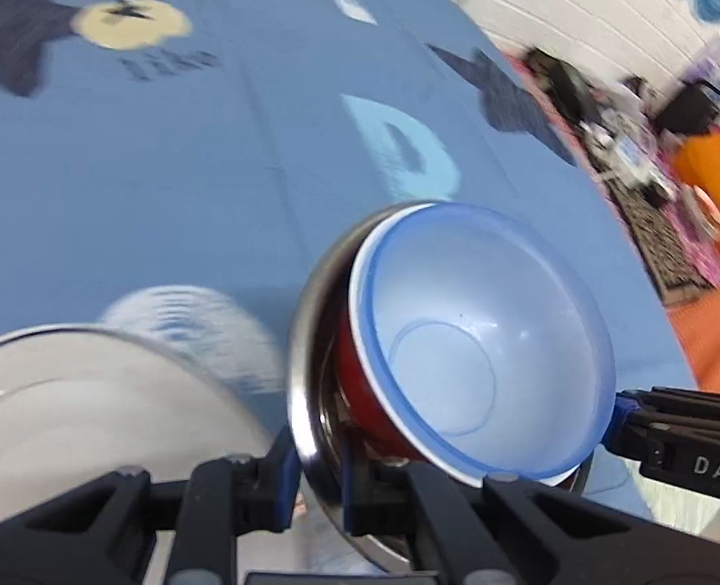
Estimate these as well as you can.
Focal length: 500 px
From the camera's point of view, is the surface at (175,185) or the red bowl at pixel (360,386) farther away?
surface at (175,185)
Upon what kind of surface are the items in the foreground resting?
A patterned blue cloth
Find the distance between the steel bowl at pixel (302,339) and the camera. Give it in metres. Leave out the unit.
0.141
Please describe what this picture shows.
A robotic gripper is positioned at a stack of nested bowls on a patterned blue cloth, with a pale round dish to the left and assorted clutter in the background.
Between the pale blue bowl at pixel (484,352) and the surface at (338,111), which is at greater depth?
surface at (338,111)
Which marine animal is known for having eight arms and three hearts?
The octopus
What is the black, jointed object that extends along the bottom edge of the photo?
Part of a gripper
